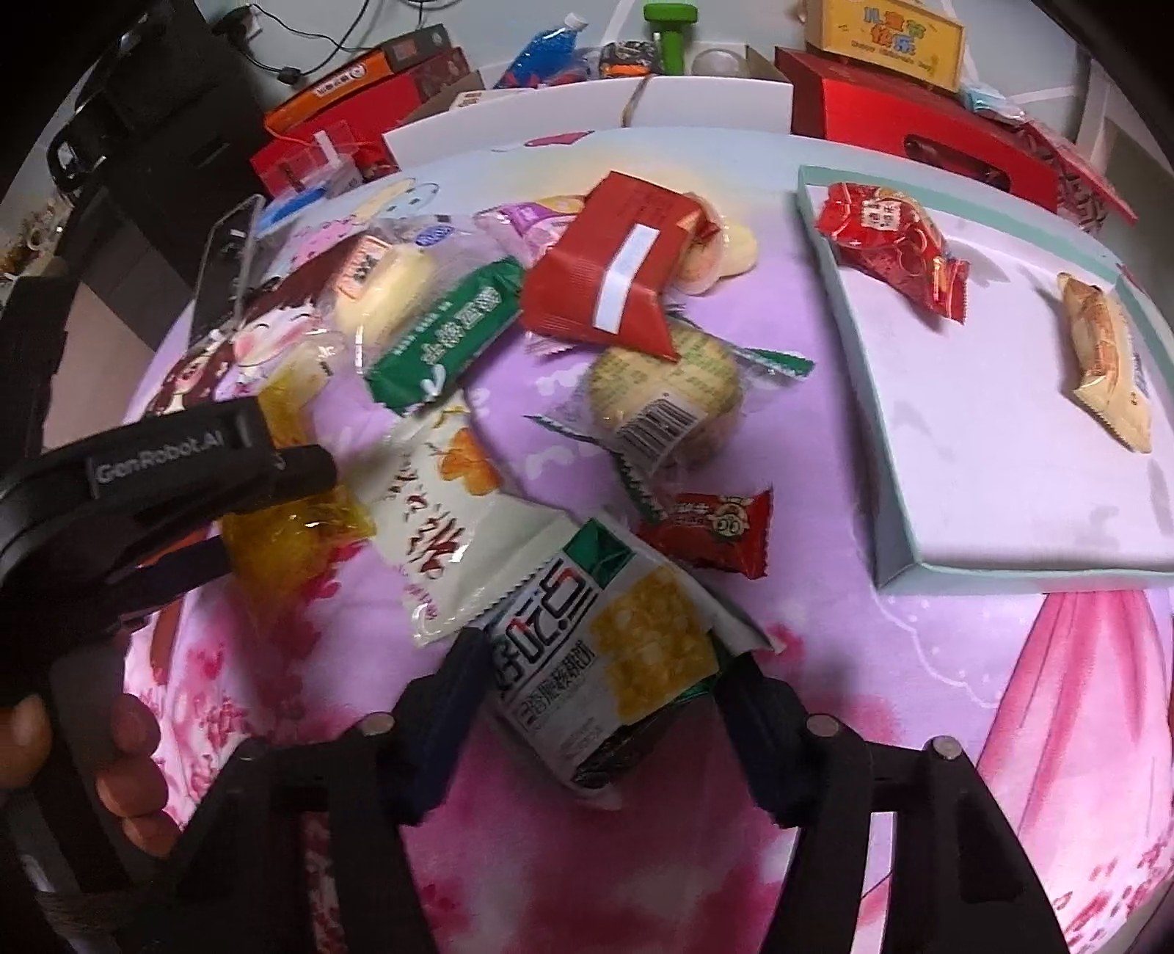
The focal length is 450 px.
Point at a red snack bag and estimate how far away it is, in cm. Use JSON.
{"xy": [711, 531], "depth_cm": 12.2}
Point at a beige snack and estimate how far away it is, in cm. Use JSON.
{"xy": [662, 409], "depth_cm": 13.4}
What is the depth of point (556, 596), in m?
0.113
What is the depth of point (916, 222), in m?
0.123
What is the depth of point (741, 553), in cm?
12.0
